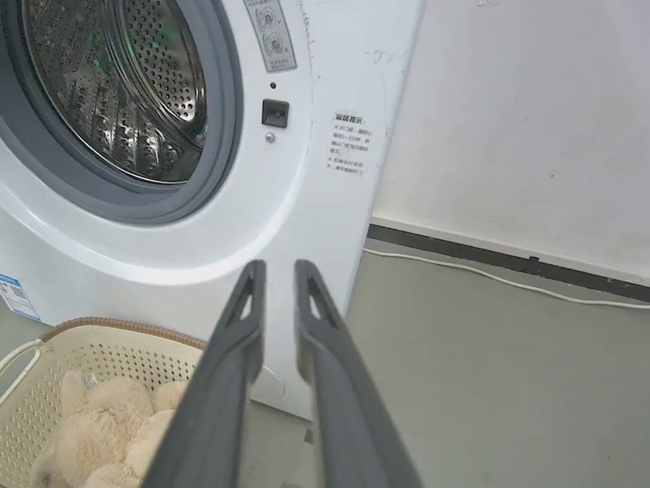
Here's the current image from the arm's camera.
<question>In this picture, how far from the camera is the surface at (x=375, y=321), in mm? A rough figure will do. Leave out the unit.</question>
<answer>783</answer>
<question>What's the camera's distance to the surface at (x=39, y=400), in mm? A rough figure will do. Leave out the unit.</question>
<answer>460</answer>
<question>Determine the additional camera distance of the surface at (x=103, y=407) over the surface at (x=284, y=3). Measure in mm. A rough figure will do. Leave out the unit.</question>
<answer>161</answer>
<question>What's the distance from my viewpoint to the surface at (x=478, y=303), in mm? A rough figure will do. Leave out the unit.</question>
<answer>858</answer>
